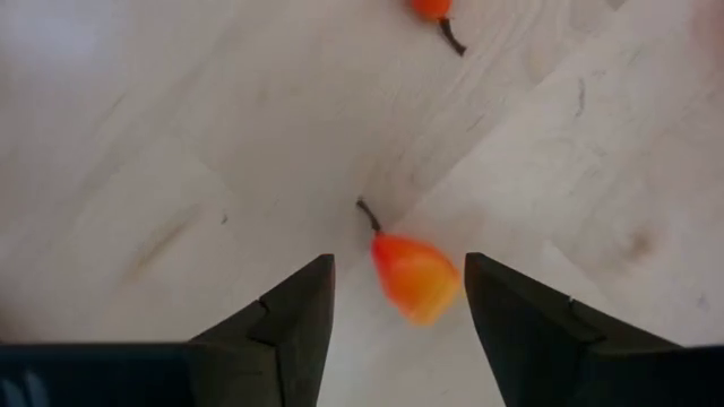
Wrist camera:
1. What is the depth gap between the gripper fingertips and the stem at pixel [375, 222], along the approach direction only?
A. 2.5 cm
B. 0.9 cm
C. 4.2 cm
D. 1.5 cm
C
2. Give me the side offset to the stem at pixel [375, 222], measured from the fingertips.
Left 0.6 cm.
